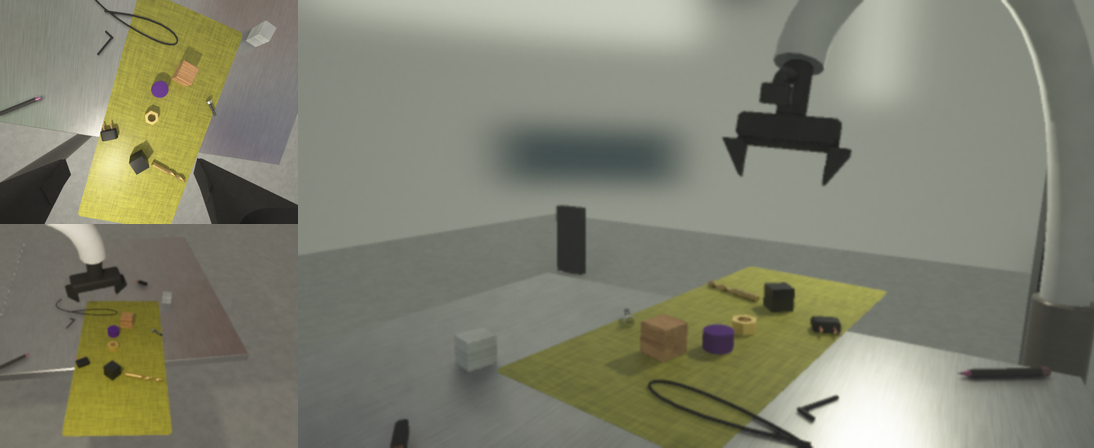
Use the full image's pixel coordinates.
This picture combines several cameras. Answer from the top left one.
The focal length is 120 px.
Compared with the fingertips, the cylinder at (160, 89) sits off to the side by 4.5 centimeters right.
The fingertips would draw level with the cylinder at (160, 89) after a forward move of 20.3 centimeters.
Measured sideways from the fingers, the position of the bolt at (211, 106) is 18.6 centimeters right.
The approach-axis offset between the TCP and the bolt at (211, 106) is 21.4 centimeters.
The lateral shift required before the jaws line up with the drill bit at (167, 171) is 6.9 centimeters right.
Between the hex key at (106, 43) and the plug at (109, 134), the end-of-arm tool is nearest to the plug.
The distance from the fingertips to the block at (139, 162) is 20.3 centimeters.
